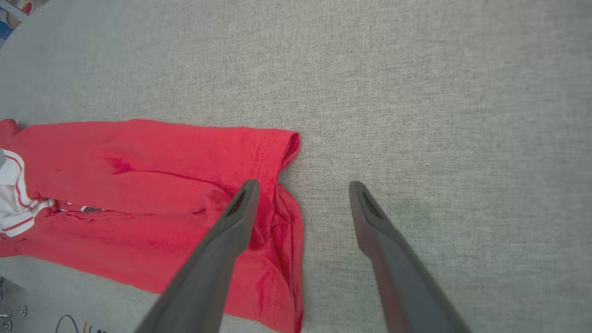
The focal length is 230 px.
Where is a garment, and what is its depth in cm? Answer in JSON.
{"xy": [157, 174], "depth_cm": 17.5}
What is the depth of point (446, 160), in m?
0.118
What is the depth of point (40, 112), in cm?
27.5
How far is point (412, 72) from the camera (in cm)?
12.8
